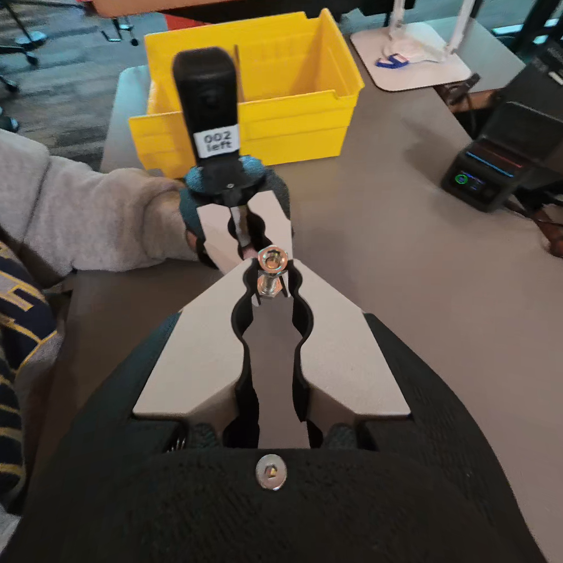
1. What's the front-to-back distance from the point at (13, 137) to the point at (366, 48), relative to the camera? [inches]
10.0
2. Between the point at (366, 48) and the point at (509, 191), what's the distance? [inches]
17.5
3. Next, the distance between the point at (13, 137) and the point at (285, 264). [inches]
14.8
